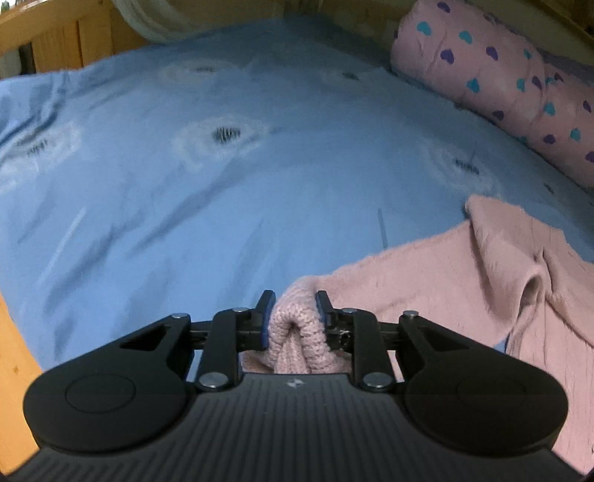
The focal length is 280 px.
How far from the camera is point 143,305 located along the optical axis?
0.585ft

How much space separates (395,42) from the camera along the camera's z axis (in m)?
0.648

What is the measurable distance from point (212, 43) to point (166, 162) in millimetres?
595

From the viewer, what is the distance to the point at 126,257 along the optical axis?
0.203 m

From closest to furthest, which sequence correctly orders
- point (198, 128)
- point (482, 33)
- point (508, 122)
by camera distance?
1. point (198, 128)
2. point (482, 33)
3. point (508, 122)

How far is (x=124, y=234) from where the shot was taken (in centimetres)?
21.7

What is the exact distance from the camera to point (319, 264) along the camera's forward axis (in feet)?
0.771

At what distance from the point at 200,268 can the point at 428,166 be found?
0.355m

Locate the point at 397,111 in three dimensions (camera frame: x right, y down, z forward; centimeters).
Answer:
(21.4, -26.1, 52.3)

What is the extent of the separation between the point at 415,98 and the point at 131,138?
66.0 cm

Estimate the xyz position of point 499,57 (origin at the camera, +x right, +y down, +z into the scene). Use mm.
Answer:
(581, -505, 509)

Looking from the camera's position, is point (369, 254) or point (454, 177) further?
point (454, 177)

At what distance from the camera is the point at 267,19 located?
897mm

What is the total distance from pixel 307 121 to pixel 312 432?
42.4 centimetres

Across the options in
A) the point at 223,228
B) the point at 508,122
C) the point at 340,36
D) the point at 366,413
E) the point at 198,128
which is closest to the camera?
the point at 366,413

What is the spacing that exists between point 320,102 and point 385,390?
500 mm

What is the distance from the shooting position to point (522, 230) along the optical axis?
0.965 feet

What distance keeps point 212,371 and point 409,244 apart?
23.9 centimetres

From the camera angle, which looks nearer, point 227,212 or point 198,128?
point 227,212

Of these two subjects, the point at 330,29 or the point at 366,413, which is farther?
the point at 330,29

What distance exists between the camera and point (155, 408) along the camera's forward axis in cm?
4.5

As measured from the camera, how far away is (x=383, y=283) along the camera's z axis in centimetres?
22.1

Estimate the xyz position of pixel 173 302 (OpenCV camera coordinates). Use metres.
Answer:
(-0.090, 0.050, 0.186)
